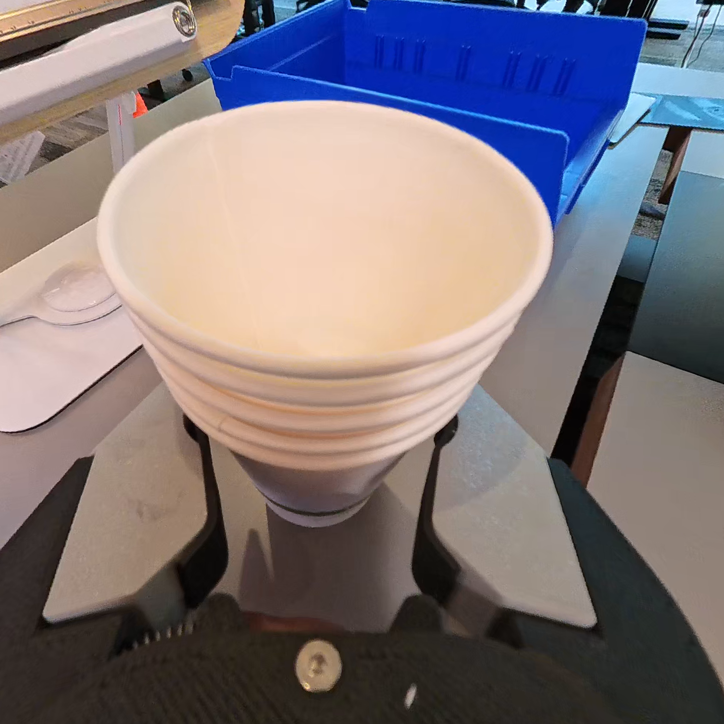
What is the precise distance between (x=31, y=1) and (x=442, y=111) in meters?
0.21

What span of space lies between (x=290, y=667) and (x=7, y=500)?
9.58 inches

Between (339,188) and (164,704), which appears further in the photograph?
(339,188)

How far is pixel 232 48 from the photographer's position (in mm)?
342

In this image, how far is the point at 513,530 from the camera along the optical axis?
7.2 cm

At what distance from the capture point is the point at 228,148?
0.10m

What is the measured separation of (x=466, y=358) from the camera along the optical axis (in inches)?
2.69

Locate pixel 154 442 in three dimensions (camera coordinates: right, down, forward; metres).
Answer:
(-0.049, 0.019, 0.086)

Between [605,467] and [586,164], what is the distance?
0.716 ft

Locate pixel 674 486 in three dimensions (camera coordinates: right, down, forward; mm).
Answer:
(161, 67, 215)

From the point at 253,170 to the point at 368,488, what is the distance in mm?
98

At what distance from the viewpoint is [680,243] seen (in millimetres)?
346

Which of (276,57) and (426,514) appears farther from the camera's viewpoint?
(276,57)

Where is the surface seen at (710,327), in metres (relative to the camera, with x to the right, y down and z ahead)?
(0.230, -0.020, 0.288)

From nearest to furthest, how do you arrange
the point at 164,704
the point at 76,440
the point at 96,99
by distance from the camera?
the point at 164,704
the point at 96,99
the point at 76,440

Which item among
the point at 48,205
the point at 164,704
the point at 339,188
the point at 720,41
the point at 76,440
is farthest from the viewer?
the point at 720,41

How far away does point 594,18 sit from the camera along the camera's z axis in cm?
35.8

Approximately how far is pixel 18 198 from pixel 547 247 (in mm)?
523

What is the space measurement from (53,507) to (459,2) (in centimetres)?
237.3

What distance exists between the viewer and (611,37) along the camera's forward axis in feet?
1.18

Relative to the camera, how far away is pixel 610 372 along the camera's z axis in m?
0.27

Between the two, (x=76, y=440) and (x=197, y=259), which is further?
(x=76, y=440)

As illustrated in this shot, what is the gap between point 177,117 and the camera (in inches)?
19.97
